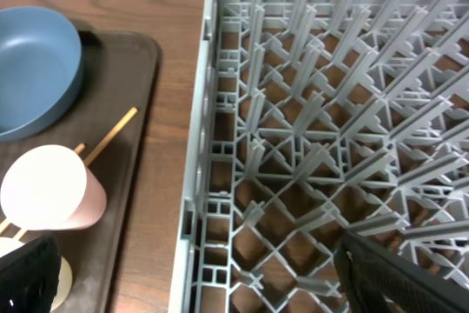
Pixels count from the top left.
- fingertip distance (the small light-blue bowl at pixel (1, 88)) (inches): 16.6
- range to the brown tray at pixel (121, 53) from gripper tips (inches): 14.7
